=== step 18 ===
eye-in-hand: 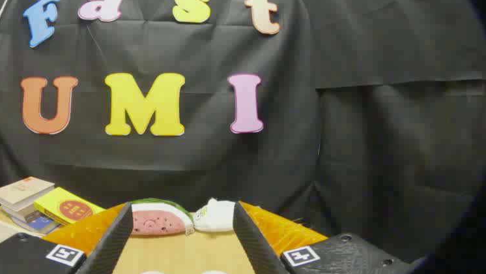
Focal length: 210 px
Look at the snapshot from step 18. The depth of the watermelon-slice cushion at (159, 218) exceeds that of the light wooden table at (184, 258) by 87 mm.
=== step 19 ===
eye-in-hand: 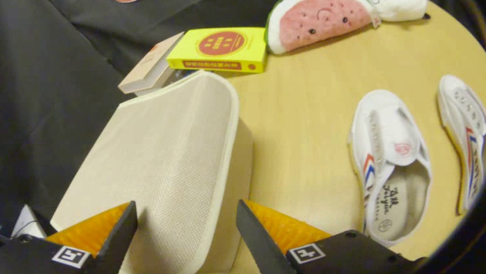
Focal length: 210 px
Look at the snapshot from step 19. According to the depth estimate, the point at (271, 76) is 454 mm from the camera.
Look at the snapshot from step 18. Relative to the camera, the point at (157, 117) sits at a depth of 831 mm.
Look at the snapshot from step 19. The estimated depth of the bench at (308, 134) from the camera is 317 mm.
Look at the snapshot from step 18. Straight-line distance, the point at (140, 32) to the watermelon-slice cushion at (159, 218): 879 mm.
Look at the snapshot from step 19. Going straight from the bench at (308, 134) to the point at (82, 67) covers 1022 mm.
